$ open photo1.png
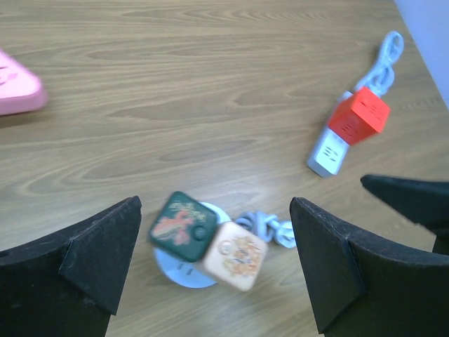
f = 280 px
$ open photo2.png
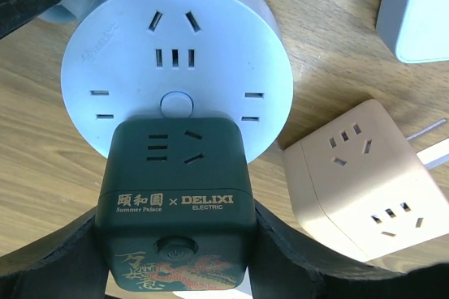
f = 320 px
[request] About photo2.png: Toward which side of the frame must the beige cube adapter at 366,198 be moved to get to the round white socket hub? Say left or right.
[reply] left
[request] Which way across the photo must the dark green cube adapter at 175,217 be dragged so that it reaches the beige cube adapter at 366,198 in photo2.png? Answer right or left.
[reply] right
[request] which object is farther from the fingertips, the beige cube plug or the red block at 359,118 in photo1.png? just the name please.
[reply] red block
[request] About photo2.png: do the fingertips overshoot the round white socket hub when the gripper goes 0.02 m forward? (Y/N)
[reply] N
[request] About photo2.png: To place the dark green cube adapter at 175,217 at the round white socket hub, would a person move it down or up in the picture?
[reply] up
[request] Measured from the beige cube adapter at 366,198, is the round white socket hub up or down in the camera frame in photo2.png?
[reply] up
